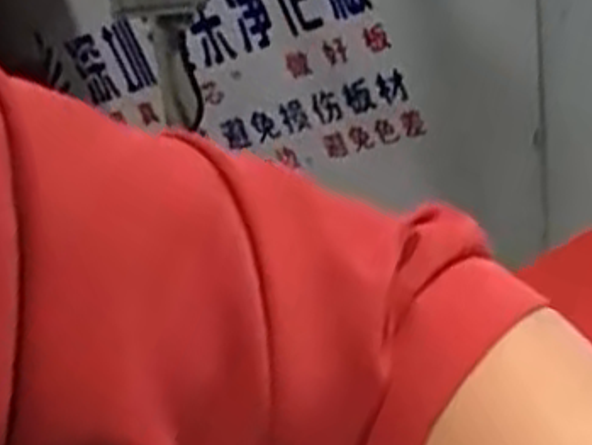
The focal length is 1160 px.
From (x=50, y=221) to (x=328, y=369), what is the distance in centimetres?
8.0

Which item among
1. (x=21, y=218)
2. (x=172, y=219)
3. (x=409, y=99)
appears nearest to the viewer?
(x=21, y=218)

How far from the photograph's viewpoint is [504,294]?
0.32m

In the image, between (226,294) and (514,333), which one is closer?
(226,294)

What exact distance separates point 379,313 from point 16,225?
9.5 cm

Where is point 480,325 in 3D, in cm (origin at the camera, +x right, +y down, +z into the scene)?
(4.9, 2.7, 30.4)

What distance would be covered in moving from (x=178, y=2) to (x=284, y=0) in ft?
1.32

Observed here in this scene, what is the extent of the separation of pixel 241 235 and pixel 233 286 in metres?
0.01

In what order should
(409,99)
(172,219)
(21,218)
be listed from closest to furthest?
(21,218) → (172,219) → (409,99)

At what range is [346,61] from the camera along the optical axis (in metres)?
1.80

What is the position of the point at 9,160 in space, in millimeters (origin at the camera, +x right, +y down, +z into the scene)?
(-58, -13, 242)

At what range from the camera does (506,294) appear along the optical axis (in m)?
0.32

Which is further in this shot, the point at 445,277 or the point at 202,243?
the point at 445,277

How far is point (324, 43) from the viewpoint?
1.80 m

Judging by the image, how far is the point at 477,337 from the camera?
0.30m

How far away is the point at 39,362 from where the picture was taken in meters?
0.24

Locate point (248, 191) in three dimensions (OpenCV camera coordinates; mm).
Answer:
(-12, -8, 289)

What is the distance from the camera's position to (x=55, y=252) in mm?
245

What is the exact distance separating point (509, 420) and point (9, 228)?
126 mm

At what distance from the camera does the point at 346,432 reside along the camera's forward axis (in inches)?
11.48

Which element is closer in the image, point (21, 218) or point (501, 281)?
point (21, 218)

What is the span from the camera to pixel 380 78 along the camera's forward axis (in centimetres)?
177.3

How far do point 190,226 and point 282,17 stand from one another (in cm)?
158.3
